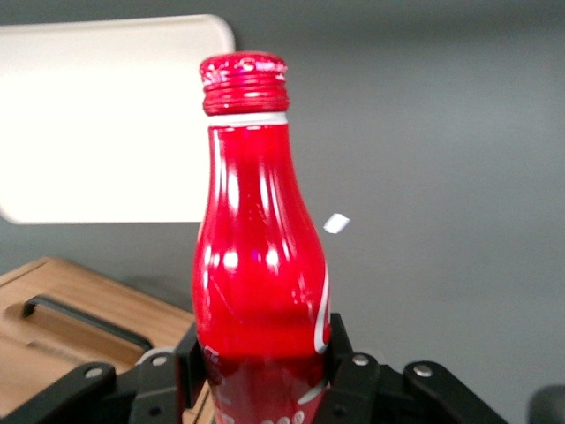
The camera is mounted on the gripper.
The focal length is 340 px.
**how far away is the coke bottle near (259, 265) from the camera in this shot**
That's 0.11 m.

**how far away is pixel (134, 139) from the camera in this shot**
That's 0.47 m.

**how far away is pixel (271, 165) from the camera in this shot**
That's 0.11 m.

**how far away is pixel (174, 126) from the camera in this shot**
That's 0.46 m.

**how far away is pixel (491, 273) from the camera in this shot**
That's 0.47 m.

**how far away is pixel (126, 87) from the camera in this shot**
That's 0.45 m.

